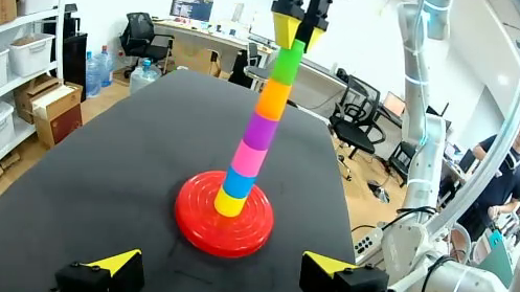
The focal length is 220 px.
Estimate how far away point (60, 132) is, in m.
1.317
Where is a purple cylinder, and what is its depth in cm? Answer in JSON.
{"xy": [260, 133], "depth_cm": 26.8}
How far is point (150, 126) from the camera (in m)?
0.526
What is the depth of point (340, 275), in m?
0.075
